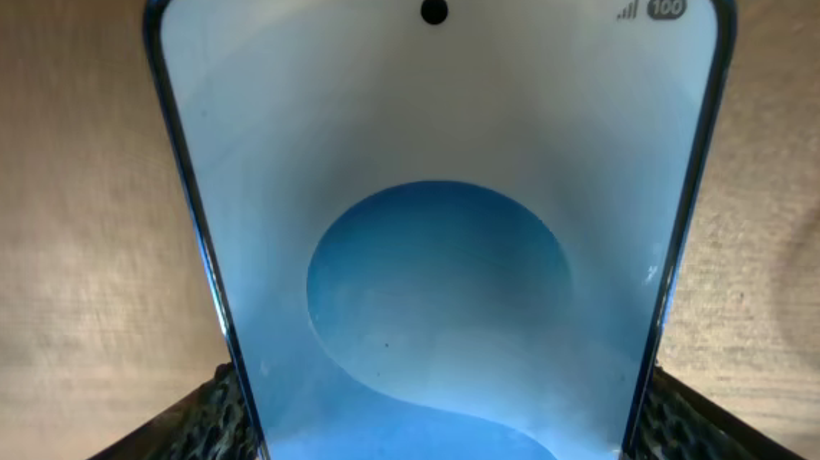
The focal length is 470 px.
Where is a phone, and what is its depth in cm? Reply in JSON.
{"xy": [440, 122], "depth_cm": 6.5}
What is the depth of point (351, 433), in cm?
9.0
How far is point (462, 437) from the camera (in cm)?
9.1
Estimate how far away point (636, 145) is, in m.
0.065
